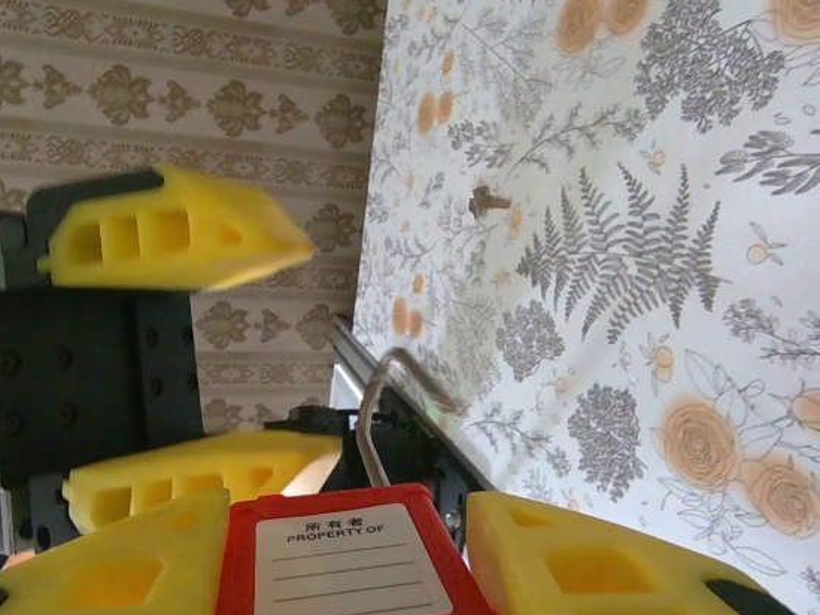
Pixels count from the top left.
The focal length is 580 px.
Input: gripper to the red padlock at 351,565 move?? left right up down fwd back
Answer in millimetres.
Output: left by 1 mm, then down by 2 mm, then back by 8 mm
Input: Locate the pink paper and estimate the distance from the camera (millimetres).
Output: I don't see a pink paper.
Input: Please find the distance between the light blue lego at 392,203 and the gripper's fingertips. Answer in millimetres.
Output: I can't see the light blue lego here.
